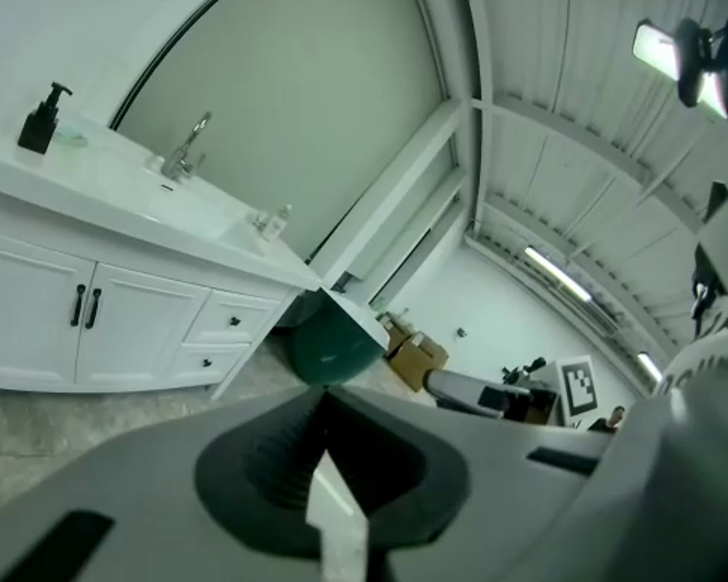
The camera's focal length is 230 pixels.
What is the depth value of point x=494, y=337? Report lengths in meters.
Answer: 3.851 meters
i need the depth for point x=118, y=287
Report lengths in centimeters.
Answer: 32.4 centimeters
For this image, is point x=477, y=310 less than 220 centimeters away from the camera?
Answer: no
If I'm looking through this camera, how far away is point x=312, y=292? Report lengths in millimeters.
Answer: 1383 millimeters
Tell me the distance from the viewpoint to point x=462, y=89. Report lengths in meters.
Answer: 1.448 meters
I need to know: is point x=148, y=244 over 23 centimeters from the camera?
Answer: yes
